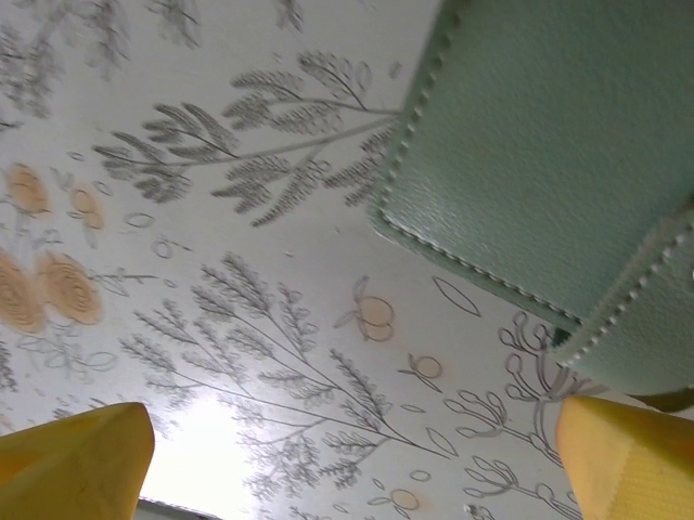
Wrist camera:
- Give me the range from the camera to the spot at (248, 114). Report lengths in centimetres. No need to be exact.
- 10 centimetres
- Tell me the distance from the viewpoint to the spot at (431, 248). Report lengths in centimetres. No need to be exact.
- 8 centimetres
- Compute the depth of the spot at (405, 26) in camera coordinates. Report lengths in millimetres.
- 82 millimetres
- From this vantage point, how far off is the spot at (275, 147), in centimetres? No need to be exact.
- 10 centimetres
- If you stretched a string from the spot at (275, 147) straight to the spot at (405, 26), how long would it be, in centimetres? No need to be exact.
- 4 centimetres
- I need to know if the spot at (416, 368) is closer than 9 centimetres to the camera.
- no
